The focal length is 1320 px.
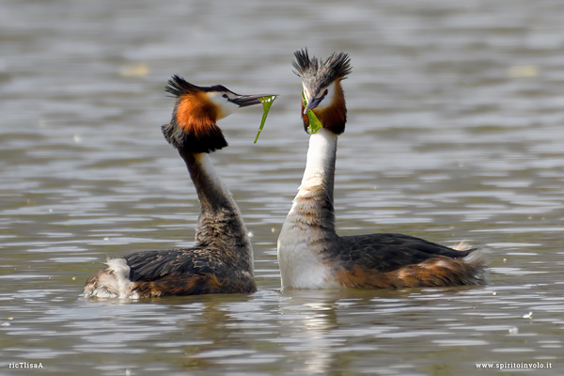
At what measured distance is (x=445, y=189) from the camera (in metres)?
18.8

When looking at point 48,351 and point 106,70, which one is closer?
point 48,351

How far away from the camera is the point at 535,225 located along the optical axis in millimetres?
15969

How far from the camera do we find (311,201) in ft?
44.1

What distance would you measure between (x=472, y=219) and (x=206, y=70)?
18.2 meters

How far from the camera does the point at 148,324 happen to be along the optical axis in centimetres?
1123

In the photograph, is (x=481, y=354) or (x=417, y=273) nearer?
(x=481, y=354)

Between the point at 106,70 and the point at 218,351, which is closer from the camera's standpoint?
the point at 218,351

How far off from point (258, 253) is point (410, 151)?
7.60 meters

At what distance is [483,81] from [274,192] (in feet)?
45.1

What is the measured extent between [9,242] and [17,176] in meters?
5.14

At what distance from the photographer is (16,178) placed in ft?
67.1

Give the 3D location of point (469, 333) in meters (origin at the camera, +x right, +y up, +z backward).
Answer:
(1.52, -1.17, -10.70)

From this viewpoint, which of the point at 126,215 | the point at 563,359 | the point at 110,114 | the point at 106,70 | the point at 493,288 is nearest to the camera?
the point at 563,359

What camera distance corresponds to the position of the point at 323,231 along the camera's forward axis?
13.2m

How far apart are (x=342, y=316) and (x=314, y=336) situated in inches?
34.7

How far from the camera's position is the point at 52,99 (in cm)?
3019

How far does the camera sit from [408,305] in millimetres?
11914

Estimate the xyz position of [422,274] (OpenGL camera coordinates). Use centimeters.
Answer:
(137, -85, -1289)

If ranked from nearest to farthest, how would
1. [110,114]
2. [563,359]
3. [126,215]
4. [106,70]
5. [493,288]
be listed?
1. [563,359]
2. [493,288]
3. [126,215]
4. [110,114]
5. [106,70]

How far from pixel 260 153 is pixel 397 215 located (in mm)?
5945

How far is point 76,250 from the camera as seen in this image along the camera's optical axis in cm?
1509

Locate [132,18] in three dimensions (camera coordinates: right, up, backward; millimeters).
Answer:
(-5671, 6418, -50031)
